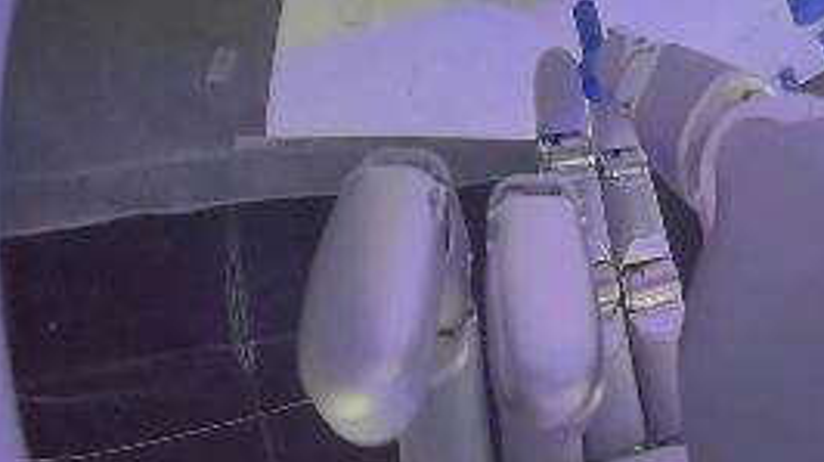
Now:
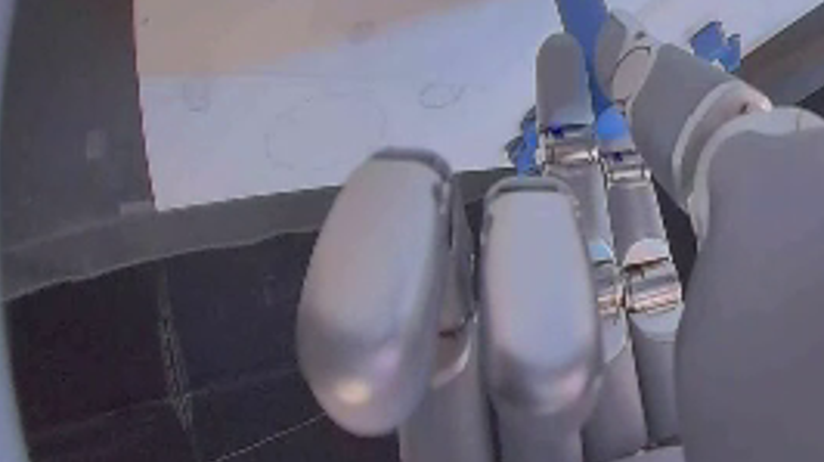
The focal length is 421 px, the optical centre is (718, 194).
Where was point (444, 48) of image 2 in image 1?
[621, 6]
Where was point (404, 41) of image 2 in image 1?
out of view
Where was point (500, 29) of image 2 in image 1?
out of view
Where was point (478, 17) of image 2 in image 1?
out of view
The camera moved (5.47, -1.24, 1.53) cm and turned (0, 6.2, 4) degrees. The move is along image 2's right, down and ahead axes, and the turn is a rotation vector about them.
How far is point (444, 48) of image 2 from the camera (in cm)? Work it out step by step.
Same point in image 1: (621, 6)
Lens distortion: too large to triangulate
Depth ≈ 16.2 cm
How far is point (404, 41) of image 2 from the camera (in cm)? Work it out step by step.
Same point in image 1: out of view, so can't triangulate
Depth ≈ 14.3 cm
